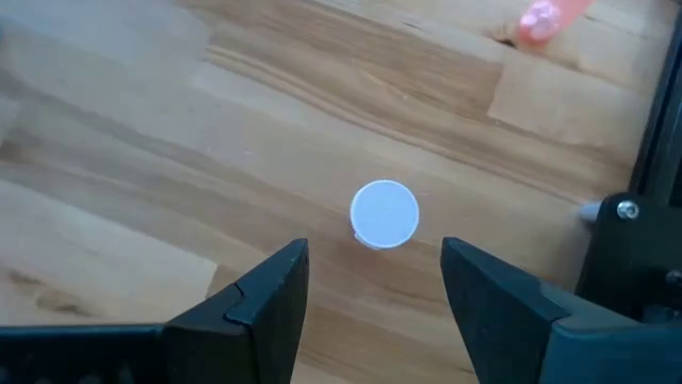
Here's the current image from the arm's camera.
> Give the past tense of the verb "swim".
The past tense of "swim" is "swam".
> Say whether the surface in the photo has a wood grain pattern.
Yes, the surface has a visible wood grain pattern.
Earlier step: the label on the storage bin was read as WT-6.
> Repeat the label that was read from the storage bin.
The storage bin's label was read as WT-6.
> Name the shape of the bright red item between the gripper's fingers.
It's white, not red, and round.
> Q: distance between the spot at 95,287 and the spot @ 385,214? Use inches. Return JSON.
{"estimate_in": 6.8}
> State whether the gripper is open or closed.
The gripper is open.
